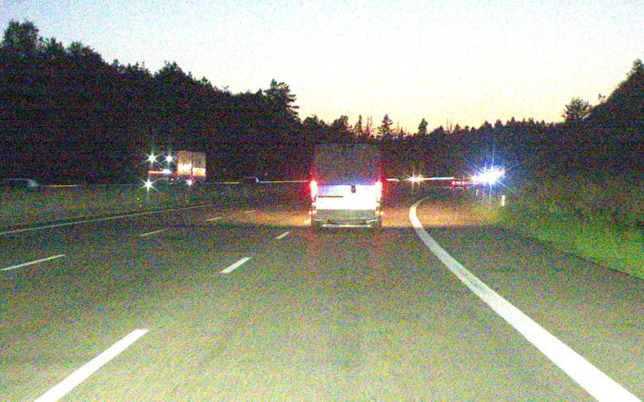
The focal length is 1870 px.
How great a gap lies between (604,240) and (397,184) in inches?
512

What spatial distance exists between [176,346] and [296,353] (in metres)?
1.17

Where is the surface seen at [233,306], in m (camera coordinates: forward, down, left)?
(22.37, 1.24, 1.05)

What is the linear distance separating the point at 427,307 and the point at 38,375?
881cm

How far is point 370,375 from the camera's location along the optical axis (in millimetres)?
14589

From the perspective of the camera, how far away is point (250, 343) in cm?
1720

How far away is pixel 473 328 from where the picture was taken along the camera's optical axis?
62.8ft

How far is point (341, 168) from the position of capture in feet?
167

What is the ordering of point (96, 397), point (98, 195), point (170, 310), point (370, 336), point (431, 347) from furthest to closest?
point (98, 195), point (170, 310), point (370, 336), point (431, 347), point (96, 397)

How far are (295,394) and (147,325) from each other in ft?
20.0

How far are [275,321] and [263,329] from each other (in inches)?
34.0

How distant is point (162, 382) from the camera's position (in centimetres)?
1399

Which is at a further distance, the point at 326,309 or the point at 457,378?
the point at 326,309

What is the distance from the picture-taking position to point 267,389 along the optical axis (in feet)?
44.8

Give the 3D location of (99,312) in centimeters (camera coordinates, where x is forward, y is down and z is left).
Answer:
(2100, 123, 249)

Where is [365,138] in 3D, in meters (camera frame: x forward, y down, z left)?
(51.06, -1.70, -1.19)

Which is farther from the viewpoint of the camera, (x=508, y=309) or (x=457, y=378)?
(x=508, y=309)

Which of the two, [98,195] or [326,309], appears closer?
[326,309]

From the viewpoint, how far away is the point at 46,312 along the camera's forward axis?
20905 millimetres

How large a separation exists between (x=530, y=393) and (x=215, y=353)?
368 centimetres

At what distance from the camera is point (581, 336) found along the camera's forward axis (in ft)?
60.3

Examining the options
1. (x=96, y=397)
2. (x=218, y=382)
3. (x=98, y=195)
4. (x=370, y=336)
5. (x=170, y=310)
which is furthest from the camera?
(x=98, y=195)

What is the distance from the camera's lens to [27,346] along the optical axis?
662 inches
